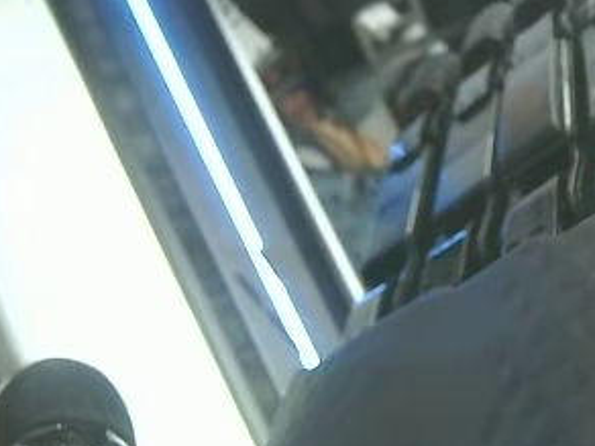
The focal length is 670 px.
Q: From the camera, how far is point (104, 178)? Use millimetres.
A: 529 mm.
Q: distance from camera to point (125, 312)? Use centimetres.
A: 50.8 cm.
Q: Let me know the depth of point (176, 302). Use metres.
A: 0.519 m.
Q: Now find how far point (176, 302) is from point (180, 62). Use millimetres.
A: 205 mm.
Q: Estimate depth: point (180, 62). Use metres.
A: 0.586 m.
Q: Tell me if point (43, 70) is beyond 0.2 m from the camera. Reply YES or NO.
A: YES.
